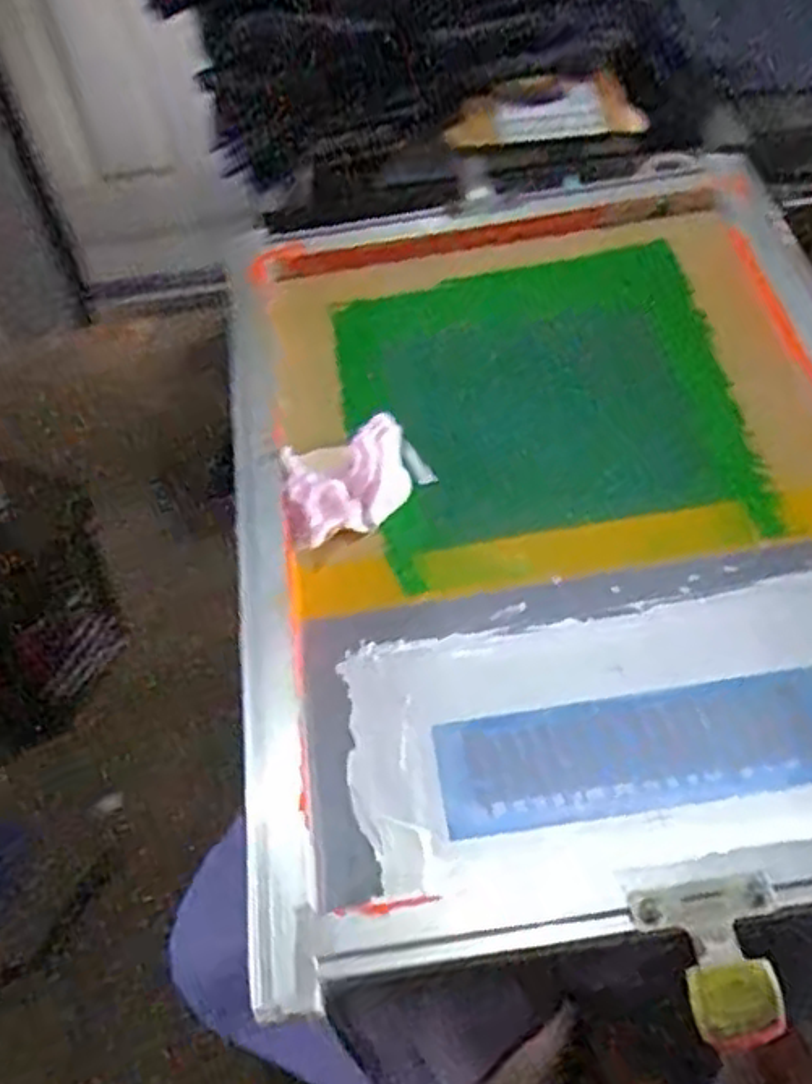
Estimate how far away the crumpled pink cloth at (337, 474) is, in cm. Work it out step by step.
Edge pixels: (284, 507), (408, 470)
Actual size: about 10.8 cm
Apparent size = sqrt((408 - 284)^2 + (507 - 470)^2) = 129 px
Focal length: about 950 px
Depth = focal length * actual size / apparent size = 950 * 10.8 / 129 = 79.5 cm
